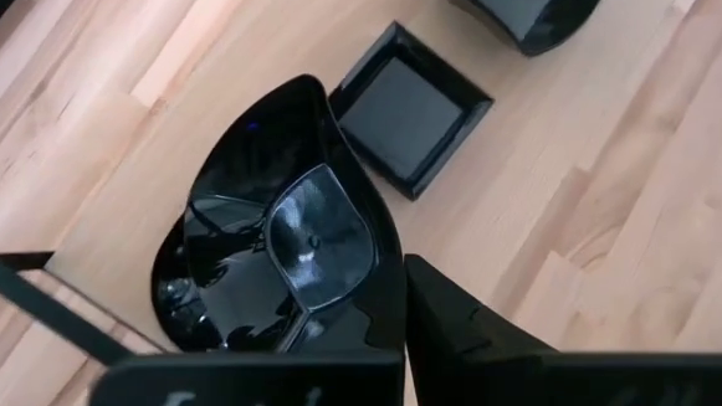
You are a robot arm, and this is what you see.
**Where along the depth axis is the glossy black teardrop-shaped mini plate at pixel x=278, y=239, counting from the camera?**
13.4 cm

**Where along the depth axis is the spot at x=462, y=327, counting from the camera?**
6.6 cm

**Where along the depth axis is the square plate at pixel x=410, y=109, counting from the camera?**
19.3 cm

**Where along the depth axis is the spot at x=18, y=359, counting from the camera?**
33.4 cm

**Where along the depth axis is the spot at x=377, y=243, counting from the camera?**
12.7 cm

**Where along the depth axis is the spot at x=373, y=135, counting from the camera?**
19.1 cm

